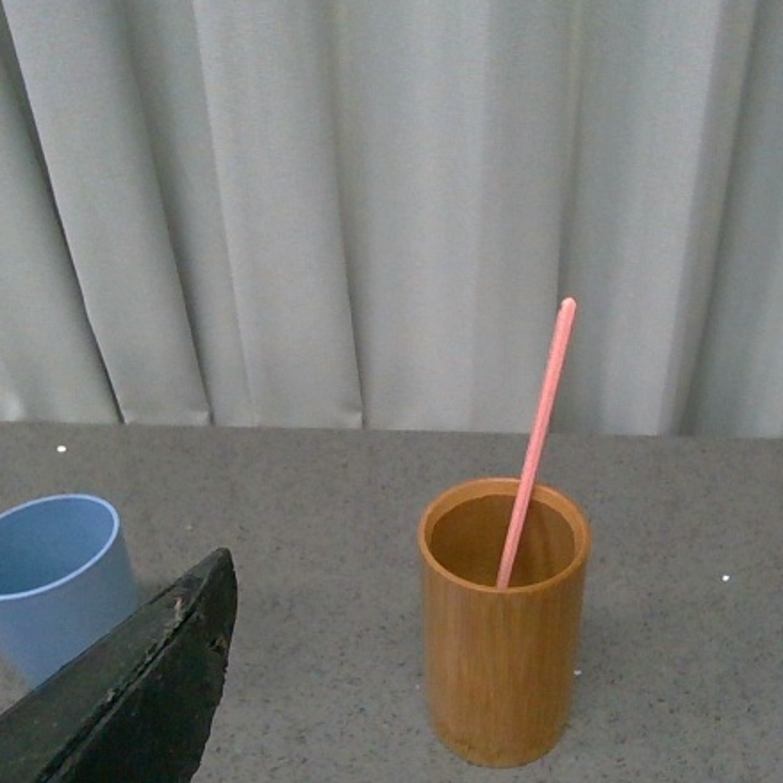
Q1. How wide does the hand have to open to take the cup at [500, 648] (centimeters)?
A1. 7.3cm

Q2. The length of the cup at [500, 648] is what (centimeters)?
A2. 14.8cm

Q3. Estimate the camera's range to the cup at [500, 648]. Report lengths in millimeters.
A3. 322mm

